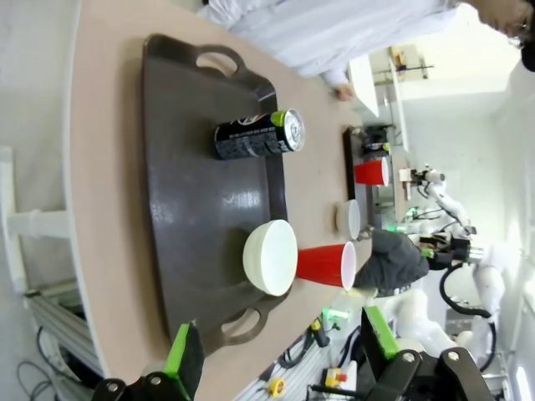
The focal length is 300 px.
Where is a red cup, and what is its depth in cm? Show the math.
Pixel: (329, 265)
Endpoints: (326, 246), (326, 284)
Size in pixels = 284 − 246 = 38 px
Physical size ≈ 7.0 cm
Distance = focal length × physical size ÷ size in pixels = 300 × 7.0 ÷ 38 = 55.3 cm
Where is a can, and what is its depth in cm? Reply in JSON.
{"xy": [259, 135], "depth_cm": 36.2}
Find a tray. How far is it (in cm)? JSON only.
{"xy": [209, 200], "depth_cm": 41.1}
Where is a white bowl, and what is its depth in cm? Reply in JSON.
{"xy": [270, 251], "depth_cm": 42.0}
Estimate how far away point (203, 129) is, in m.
0.400
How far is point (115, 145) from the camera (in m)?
0.289
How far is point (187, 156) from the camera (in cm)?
37.9
